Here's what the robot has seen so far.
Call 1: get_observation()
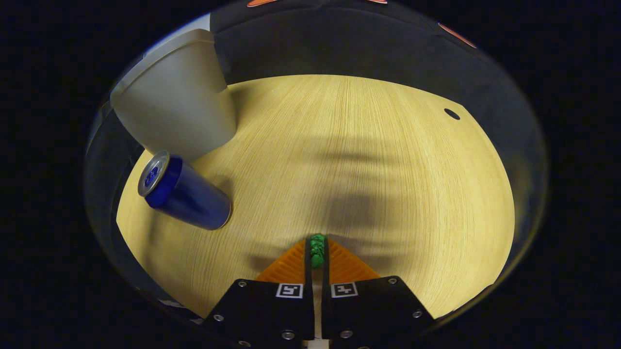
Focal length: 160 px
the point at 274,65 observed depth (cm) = 38.2
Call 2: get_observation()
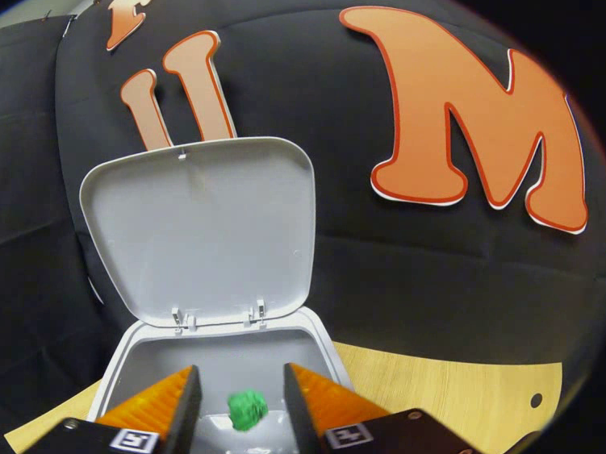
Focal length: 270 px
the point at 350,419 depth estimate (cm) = 7.7
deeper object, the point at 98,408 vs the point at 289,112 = point at 289,112
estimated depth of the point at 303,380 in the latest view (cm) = 11.6
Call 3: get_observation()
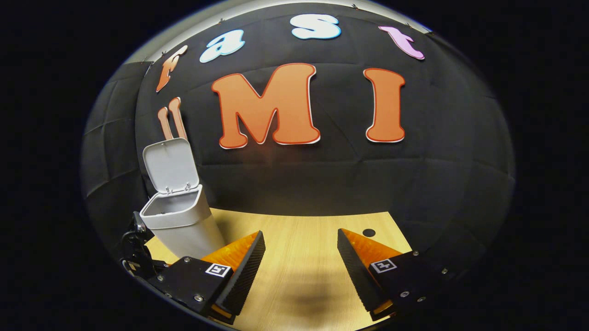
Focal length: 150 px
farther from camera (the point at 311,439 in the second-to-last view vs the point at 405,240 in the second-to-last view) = point at 405,240 in the second-to-last view
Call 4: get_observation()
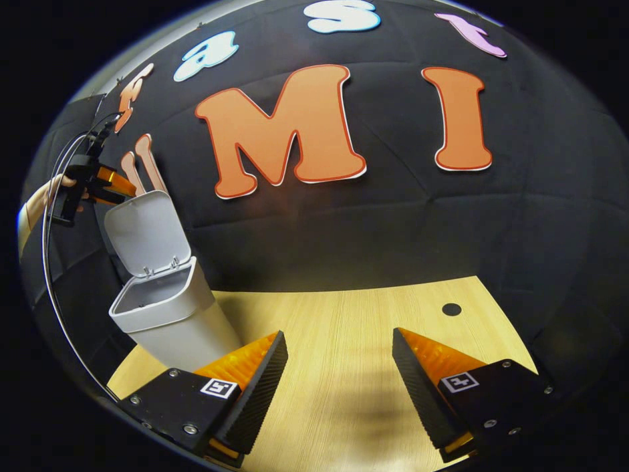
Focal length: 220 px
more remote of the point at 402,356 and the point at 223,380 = point at 402,356
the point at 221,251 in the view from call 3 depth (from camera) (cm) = 9.4
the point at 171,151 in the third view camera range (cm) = 42.1
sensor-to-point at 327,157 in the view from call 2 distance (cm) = 40.3
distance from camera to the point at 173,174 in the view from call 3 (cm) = 45.6
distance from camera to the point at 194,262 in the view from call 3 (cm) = 6.2
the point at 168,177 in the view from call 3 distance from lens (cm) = 44.9
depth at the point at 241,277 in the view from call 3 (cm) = 6.9
